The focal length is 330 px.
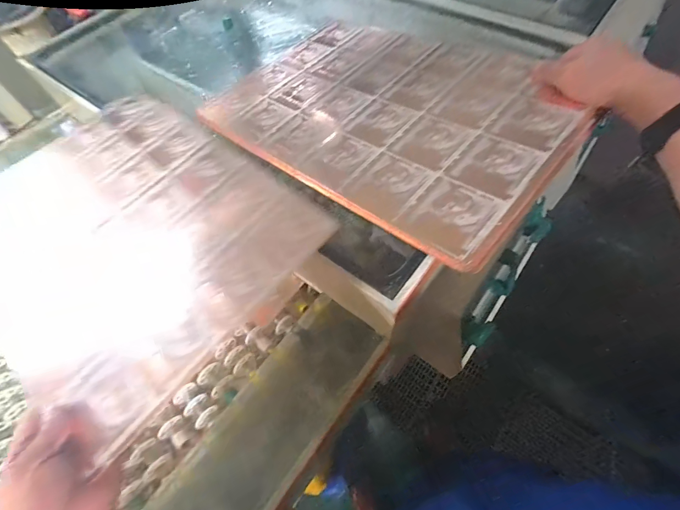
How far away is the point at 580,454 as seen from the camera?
0.75m

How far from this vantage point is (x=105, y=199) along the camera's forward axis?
1.501 feet

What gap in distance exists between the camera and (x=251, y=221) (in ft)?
1.34

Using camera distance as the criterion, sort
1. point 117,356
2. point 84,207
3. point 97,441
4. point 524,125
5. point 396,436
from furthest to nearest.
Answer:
point 396,436 > point 84,207 > point 524,125 > point 117,356 > point 97,441

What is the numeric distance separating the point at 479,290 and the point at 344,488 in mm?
847

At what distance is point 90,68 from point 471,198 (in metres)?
0.87

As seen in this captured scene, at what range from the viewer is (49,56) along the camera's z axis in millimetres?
711

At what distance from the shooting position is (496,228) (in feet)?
1.08

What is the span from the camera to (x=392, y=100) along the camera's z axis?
478 mm

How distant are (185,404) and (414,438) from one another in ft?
3.43

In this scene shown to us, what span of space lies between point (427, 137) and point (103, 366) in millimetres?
448

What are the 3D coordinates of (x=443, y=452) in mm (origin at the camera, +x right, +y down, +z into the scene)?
(385, 733, 1234)

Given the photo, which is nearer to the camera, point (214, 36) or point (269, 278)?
point (269, 278)

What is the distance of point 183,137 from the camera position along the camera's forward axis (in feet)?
1.66

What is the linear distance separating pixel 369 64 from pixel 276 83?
0.16 meters

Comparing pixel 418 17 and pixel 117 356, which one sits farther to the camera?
pixel 418 17

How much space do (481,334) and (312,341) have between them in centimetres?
32.9

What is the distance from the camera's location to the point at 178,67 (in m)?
0.69

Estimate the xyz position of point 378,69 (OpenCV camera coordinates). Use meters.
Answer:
(0.062, -0.297, 0.532)

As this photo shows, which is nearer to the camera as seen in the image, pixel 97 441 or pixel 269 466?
pixel 97 441

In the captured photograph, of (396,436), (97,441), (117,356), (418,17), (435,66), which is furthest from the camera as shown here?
(396,436)

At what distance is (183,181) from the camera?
0.46 metres

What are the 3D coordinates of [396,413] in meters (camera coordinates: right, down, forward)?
(0.224, 0.628, 1.323)
